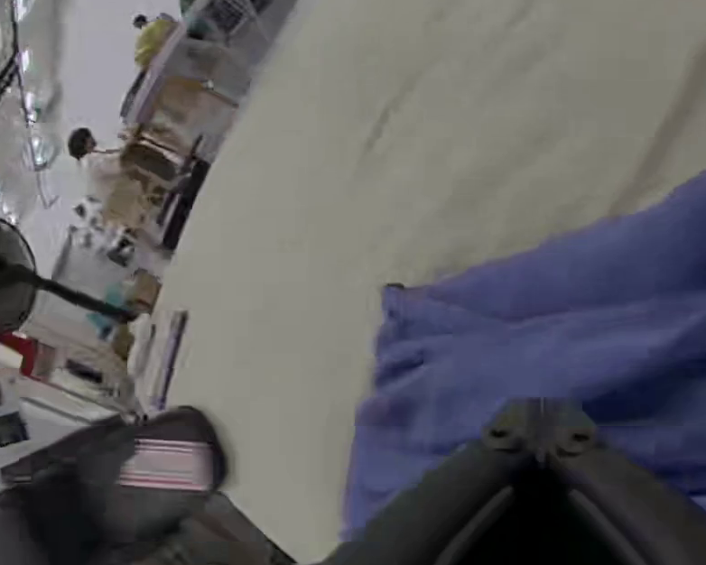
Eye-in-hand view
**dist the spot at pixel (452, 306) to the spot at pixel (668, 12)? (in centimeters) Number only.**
20.8

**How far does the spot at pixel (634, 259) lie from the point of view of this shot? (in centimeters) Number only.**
18.0

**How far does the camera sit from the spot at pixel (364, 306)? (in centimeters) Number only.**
38.1

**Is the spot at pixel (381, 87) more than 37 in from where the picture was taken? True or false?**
False.

